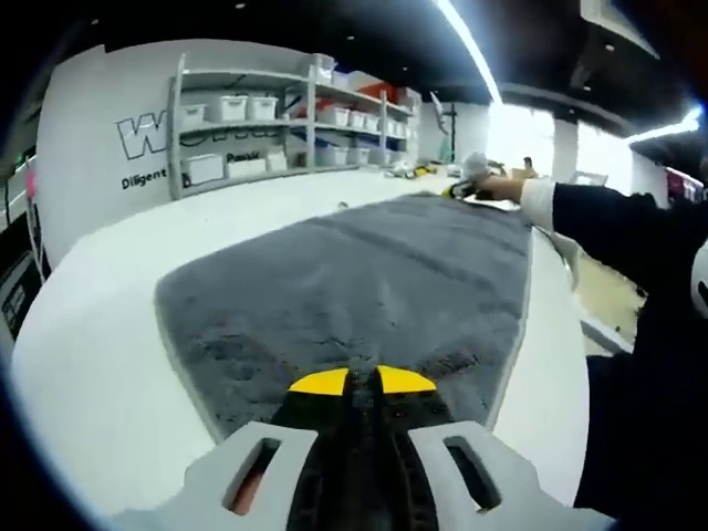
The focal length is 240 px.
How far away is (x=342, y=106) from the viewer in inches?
127.09

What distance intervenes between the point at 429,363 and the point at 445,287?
3.47 inches

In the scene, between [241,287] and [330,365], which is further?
[241,287]

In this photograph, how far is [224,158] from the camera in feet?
7.21

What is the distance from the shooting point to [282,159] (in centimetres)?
251.4

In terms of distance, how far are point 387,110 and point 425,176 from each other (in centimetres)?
352.8

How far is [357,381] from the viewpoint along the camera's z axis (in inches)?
4.34

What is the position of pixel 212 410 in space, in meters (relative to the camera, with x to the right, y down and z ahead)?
(-0.072, 0.072, 0.083)

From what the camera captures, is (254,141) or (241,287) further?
(254,141)

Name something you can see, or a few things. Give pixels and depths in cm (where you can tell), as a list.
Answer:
- white table (100, 343)
- dark sleeve (631, 232)
- dark grey towel (354, 277): 20.5 cm

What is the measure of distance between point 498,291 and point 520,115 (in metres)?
6.46

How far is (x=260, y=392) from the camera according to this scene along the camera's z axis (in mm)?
99

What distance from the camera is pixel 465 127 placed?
4914mm

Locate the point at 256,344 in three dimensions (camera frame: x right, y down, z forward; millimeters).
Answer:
(-62, 49, 128)

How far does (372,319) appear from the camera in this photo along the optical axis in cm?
15.5

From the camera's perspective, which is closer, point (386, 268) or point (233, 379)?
point (233, 379)

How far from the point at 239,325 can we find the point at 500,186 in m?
0.60

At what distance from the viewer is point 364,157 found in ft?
11.36
